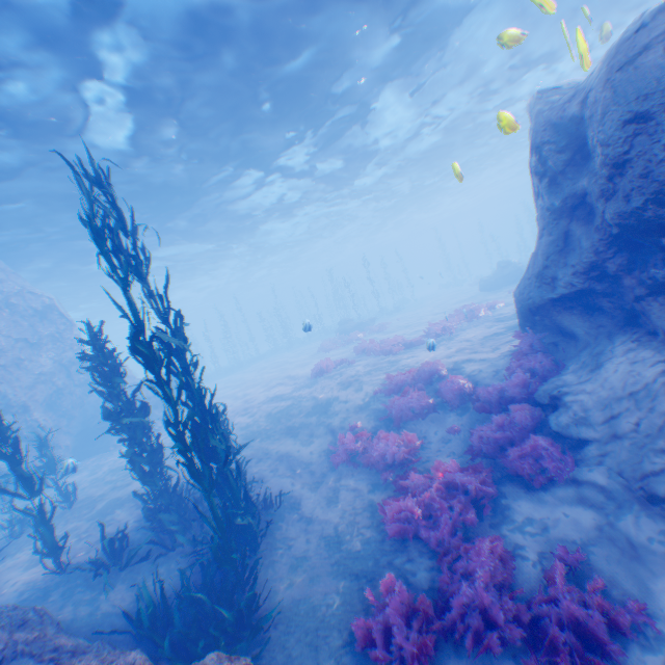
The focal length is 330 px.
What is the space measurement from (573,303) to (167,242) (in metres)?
28.0

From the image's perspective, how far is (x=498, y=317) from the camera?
56.3 ft

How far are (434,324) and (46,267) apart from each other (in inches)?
1055

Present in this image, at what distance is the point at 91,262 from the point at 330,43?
76.7 ft

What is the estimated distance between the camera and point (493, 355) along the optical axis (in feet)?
37.3

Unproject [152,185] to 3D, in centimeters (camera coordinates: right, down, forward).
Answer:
(-967, -789, 1784)

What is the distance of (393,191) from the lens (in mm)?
35969

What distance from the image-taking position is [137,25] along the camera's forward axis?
937 centimetres

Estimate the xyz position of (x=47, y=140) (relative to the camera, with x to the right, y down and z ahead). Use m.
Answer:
(-10.56, -7.10, 12.31)

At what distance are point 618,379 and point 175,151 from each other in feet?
60.6

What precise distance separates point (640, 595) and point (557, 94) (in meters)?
10.2

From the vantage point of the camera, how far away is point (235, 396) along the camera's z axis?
2145 centimetres

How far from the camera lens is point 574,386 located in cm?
740

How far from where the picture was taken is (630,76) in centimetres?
554

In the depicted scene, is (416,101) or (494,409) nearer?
(494,409)

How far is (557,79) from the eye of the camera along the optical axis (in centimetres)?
2255

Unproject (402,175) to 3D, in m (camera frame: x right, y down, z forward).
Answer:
(6.61, -14.85, 31.36)

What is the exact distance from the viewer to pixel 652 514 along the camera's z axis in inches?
209

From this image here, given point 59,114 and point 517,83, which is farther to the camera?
point 517,83

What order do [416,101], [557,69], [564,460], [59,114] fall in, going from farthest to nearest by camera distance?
[557,69]
[416,101]
[59,114]
[564,460]

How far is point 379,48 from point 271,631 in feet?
61.8

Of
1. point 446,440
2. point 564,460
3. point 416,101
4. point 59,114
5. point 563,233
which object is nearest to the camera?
point 564,460

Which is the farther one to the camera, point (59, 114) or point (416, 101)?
point (416, 101)
